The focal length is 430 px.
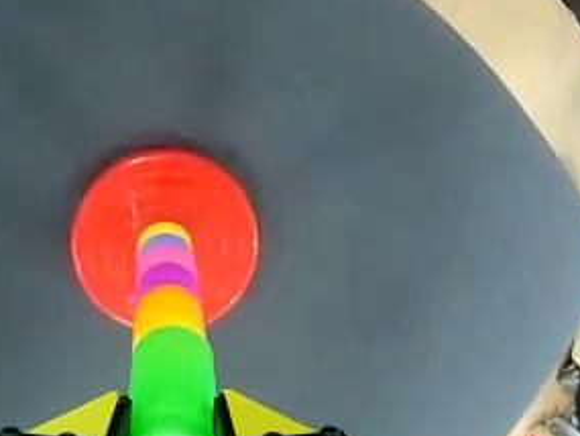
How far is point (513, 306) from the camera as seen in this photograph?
1.749 ft

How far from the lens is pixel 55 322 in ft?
1.211

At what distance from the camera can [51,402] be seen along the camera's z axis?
0.380 metres

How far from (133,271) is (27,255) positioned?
0.110 m

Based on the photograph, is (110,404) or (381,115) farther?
(381,115)

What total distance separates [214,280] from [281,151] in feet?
0.444

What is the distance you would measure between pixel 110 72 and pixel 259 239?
21.0cm

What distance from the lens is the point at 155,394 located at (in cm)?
10.2

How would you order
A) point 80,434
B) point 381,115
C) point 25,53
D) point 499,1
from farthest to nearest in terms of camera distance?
point 499,1 → point 381,115 → point 25,53 → point 80,434

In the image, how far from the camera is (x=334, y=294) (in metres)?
0.447

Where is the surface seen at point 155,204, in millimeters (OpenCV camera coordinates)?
(-114, -12, 356)

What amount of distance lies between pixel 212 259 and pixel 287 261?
8.2 cm

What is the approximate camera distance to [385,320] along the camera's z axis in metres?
0.472

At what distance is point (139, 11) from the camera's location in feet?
1.137

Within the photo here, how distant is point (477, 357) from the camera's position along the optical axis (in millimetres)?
529

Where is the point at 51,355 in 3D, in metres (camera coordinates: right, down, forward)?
(-0.237, 0.141, 0.373)

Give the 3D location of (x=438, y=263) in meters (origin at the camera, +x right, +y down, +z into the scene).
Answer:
(0.175, 0.050, 0.480)

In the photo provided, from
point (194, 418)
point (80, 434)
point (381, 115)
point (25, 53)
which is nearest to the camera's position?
point (80, 434)

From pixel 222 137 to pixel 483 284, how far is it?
36.6cm

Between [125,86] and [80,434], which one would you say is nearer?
[80,434]

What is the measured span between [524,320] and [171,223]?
1.650 feet

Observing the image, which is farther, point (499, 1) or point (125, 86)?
point (499, 1)

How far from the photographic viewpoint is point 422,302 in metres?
0.483
